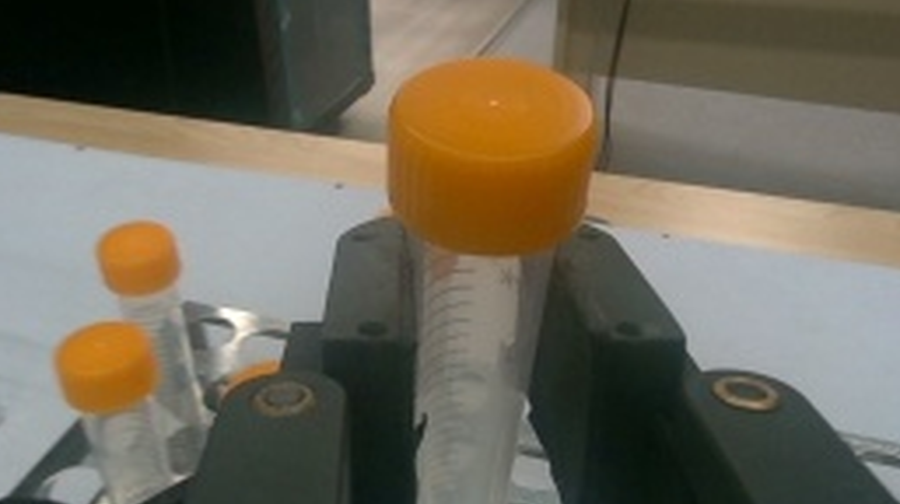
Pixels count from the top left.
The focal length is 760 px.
[request] If they were matching objects, which would take up fewer pixels in this wrist-camera shot, the orange-capped tube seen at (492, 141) or the cap seen at (103, 355)?
[reply] The cap
[request] Moving leftward in the image from the cap seen at (103, 355), is the gripper heading toward or away from the orange-capped tube?
[reply] Away from
[request] If the camera pans left, will the cap seen at (103, 355) drift toward the middle of the frame?
[reply] Yes
[request] Which is safer from a crop that removes the top part of the photo, the cap seen at (103, 355) or the orange-capped tube?
[reply] The cap
[request] If a ripple spread out evenly in all directions from the camera, which object would it pass first, the cap seen at (103, 355) or the orange-capped tube?
[reply] The orange-capped tube
[request] Moving your eyes upward from the bottom of the picture, which do you hit first: the orange-capped tube or the cap seen at (103, 355)?
[reply] The cap
